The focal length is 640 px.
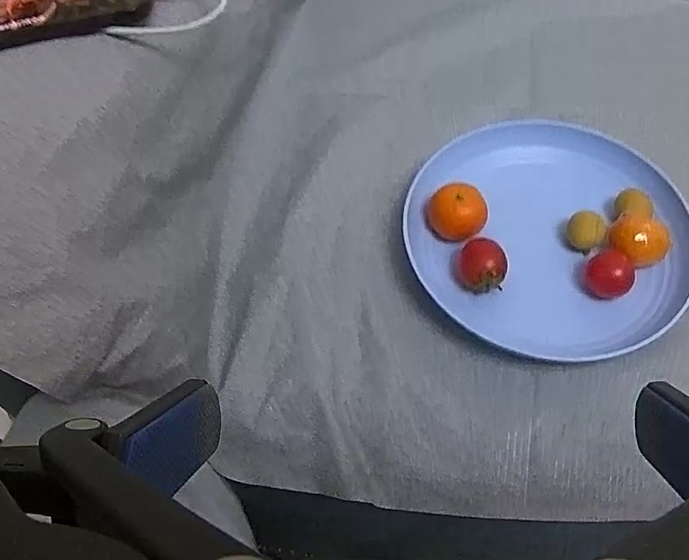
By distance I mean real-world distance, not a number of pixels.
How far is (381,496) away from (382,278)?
133mm

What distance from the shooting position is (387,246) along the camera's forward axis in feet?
1.333

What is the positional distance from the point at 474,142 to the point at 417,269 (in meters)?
0.115

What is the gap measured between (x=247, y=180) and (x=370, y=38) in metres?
0.194

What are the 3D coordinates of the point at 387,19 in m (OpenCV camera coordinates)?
(0.036, -0.240, 0.557)

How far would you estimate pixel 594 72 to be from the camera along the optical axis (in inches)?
19.60

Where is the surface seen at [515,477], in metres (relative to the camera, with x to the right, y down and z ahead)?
(0.090, 0.108, 0.326)

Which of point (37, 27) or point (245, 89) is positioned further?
point (245, 89)

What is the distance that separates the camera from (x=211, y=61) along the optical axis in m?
0.393

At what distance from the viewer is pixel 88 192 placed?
29.8 cm

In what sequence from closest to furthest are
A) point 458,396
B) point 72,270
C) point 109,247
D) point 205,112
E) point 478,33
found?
point 72,270
point 109,247
point 458,396
point 205,112
point 478,33

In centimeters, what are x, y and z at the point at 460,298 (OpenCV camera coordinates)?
(6.9, 1.1, 37.9)

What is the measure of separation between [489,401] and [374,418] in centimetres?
6.5

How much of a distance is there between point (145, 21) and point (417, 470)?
29.6 cm

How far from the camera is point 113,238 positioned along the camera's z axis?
1.024ft

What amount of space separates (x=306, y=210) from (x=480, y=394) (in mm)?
169

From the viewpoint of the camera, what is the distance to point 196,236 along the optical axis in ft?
1.291

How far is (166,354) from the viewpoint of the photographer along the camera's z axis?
0.334 meters

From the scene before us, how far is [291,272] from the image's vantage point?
400 mm

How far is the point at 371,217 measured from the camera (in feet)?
1.383

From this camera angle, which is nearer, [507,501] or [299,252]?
[507,501]

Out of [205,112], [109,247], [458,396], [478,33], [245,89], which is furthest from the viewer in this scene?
[478,33]

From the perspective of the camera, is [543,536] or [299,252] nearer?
[543,536]
